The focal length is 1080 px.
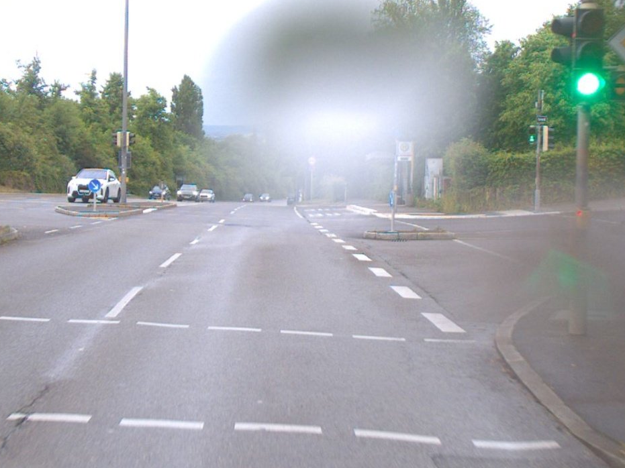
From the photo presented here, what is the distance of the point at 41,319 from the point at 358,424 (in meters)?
5.03

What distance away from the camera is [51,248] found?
20119mm

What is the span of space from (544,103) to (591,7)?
29584 mm

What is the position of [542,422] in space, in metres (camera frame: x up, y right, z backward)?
(-1.20, 1.53, -7.47)

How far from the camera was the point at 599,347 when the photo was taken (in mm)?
10166

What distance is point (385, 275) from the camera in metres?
18.1

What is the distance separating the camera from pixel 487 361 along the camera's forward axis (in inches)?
387

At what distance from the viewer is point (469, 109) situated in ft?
180

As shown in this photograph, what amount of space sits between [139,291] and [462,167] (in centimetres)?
3125

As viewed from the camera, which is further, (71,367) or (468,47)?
(468,47)

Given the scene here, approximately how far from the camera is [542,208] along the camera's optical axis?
4045cm

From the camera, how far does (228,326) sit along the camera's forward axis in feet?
36.9

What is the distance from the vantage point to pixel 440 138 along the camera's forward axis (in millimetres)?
55118

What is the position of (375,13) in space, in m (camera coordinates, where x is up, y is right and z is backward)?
(12.41, 3.74, -63.94)

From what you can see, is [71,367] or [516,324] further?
[516,324]

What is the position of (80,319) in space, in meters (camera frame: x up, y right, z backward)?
(-0.86, -2.43, -11.30)

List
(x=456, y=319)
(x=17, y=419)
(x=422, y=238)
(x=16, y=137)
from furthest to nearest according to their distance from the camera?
(x=16, y=137), (x=422, y=238), (x=456, y=319), (x=17, y=419)

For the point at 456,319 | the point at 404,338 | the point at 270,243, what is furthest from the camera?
the point at 270,243

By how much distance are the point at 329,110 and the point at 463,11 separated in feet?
73.3

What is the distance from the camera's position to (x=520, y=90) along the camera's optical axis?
53.3m

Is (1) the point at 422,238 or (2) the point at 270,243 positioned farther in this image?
(1) the point at 422,238

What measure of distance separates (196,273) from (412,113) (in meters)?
41.4

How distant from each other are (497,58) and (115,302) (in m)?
46.6
